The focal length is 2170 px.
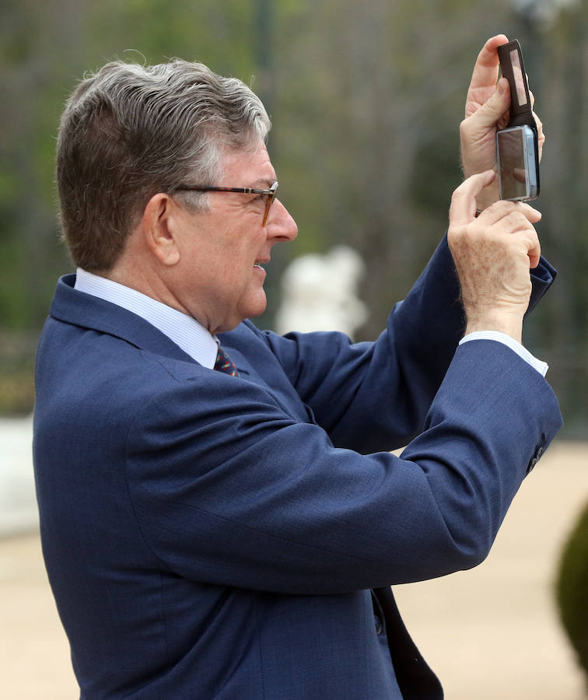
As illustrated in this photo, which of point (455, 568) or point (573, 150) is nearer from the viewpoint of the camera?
point (455, 568)

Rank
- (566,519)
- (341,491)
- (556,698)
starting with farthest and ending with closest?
(566,519)
(556,698)
(341,491)

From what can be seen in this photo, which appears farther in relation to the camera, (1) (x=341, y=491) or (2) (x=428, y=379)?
(2) (x=428, y=379)

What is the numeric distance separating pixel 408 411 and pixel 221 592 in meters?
1.43

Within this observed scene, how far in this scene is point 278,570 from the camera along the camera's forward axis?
137 inches

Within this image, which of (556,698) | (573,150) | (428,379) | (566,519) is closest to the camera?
(428,379)

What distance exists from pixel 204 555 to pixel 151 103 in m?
0.83

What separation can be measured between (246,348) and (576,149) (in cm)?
4554

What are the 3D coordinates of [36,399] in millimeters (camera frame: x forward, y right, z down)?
(3924, -466, 89)

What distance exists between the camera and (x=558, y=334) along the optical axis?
53250 millimetres

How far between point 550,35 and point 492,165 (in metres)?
50.7

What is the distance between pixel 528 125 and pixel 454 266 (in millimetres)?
733

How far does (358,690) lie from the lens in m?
3.71

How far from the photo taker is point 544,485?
24.0 metres

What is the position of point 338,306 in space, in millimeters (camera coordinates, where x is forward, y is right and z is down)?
(27203, 561, -551)

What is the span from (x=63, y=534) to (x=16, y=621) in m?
10.1

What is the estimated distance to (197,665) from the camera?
11.8ft

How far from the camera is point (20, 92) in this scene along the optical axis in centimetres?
5341

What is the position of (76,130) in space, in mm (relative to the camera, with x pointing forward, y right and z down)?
(3937, -394, -399)

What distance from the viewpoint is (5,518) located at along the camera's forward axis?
19047 mm

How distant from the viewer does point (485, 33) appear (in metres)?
54.8

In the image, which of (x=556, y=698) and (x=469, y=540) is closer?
(x=469, y=540)

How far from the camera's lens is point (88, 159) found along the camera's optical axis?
3910 mm
